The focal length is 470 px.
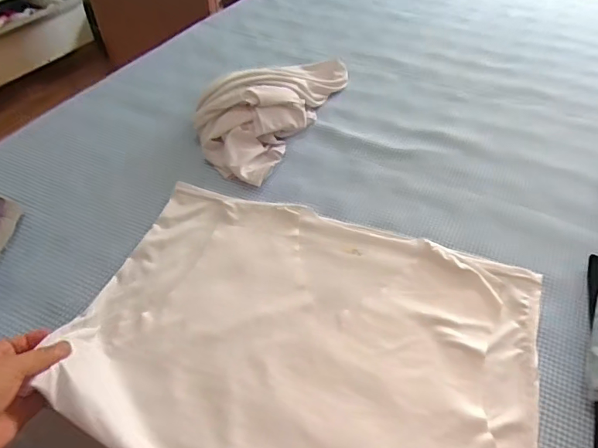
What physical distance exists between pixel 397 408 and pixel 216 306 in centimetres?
21.6

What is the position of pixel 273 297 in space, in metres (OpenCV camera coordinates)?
(-0.027, 0.081, 0.519)

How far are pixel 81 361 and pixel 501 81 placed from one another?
779mm

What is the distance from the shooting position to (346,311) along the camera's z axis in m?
0.51

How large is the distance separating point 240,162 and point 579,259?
0.45m

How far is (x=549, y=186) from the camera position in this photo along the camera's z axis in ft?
2.04

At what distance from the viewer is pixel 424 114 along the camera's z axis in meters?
0.77

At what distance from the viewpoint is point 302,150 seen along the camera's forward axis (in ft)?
2.27

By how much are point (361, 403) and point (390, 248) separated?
19.1 cm

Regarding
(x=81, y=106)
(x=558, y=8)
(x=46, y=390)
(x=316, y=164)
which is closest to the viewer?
(x=46, y=390)

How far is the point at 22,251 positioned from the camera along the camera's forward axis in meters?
0.57

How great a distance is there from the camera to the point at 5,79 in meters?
1.46

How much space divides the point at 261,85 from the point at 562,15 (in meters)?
0.80

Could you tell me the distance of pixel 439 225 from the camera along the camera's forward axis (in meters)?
0.58

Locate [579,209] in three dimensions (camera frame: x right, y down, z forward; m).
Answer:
(0.370, -0.019, 0.593)

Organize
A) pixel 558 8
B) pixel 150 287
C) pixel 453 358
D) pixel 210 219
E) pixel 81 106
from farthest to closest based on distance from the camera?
pixel 558 8 → pixel 81 106 → pixel 210 219 → pixel 150 287 → pixel 453 358

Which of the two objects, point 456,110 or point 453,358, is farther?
point 456,110

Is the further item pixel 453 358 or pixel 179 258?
pixel 179 258

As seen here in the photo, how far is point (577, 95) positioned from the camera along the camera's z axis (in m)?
0.79

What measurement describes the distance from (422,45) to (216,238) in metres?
0.61

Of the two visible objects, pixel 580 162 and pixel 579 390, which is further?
pixel 580 162

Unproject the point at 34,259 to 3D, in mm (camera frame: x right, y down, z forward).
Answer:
(-305, 41, 570)

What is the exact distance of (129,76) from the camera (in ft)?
2.69
